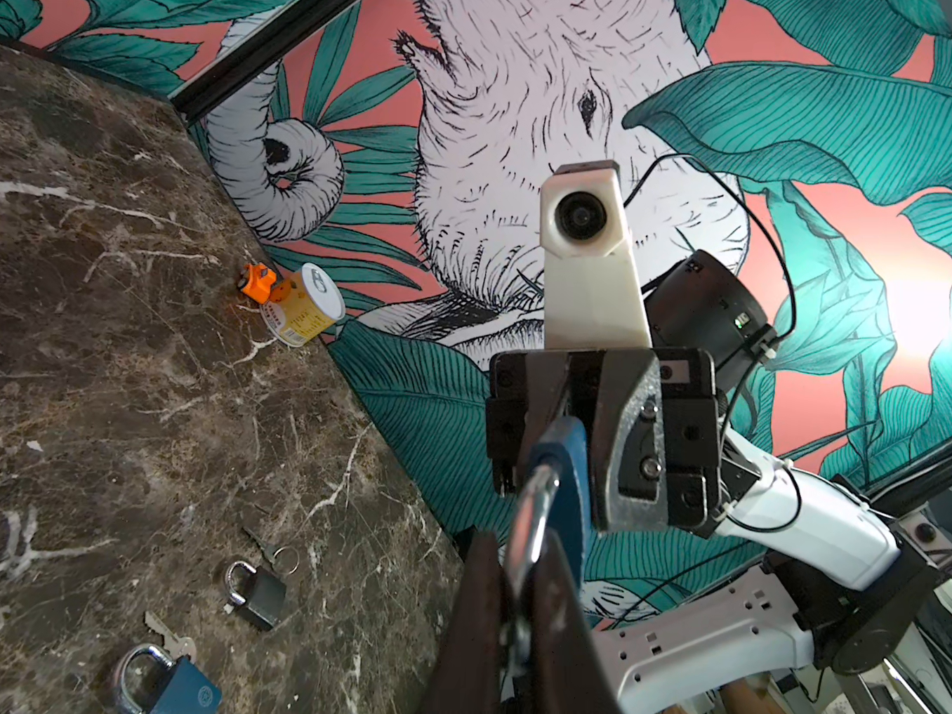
In Hebrew reading order, which of the ringed key @ (277, 551) or the silver shackle would be read last? Answer: The ringed key
With a depth crop keeping only points farther than some threshold, which of the black padlock or the silver shackle could be kept while the other is removed? Answer: The black padlock
To bring the ringed key @ (277, 551) to the middle of the view, should the image content be dragged right or left? Answer: Right
Which direction, left or right, would you tug the black padlock to get it nearer the middle of the image? Answer: Right
If the robot clears objects from right to left in the image, which does it pick first, the silver shackle or the black padlock? Answer: The silver shackle
